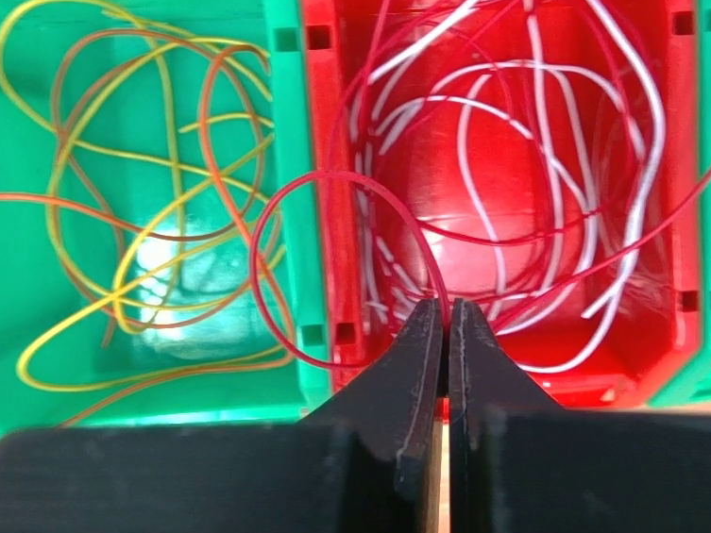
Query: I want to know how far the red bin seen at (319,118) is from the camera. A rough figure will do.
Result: ~18 cm
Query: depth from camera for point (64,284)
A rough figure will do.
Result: ~25 cm
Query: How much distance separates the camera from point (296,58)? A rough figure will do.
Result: ~18 cm
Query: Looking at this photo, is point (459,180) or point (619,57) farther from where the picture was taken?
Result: point (459,180)
